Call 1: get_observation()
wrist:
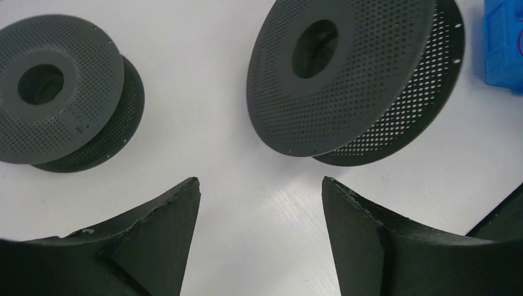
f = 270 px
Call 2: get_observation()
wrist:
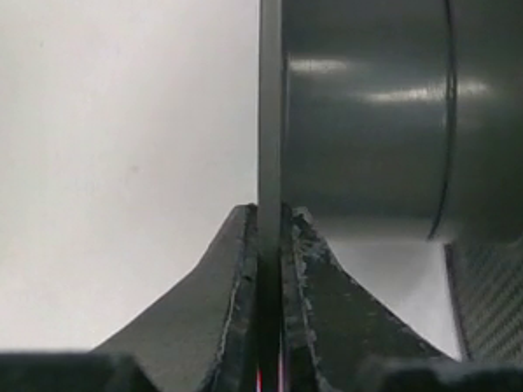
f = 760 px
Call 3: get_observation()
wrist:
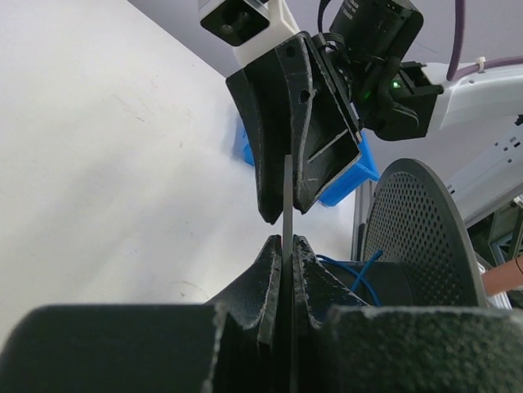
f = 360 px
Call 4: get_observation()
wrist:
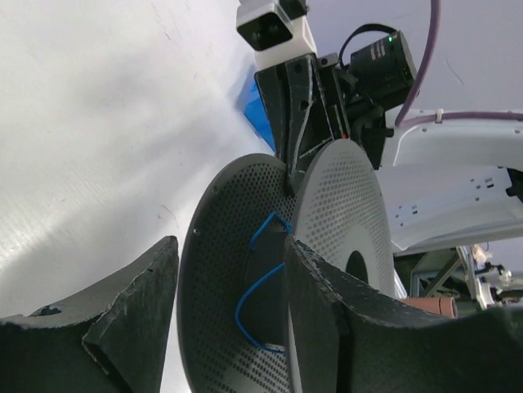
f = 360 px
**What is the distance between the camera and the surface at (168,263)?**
4.7 inches.

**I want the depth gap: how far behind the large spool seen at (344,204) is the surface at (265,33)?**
4.2 inches.

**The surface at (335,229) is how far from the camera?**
8.1 inches.

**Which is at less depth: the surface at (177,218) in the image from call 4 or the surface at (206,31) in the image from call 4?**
The surface at (177,218) in the image from call 4.

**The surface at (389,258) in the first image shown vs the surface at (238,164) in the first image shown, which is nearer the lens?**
The surface at (389,258) in the first image shown.

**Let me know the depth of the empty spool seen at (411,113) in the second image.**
6.8 inches.

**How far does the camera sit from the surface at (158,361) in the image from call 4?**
4.2 inches.

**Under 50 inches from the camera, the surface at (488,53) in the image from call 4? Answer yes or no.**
Yes.

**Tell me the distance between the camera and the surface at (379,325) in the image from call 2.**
3.4 inches.

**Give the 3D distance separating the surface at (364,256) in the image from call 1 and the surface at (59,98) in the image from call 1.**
14.6 inches.

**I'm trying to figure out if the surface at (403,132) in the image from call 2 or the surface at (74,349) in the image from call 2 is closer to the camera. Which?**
The surface at (403,132) in the image from call 2.

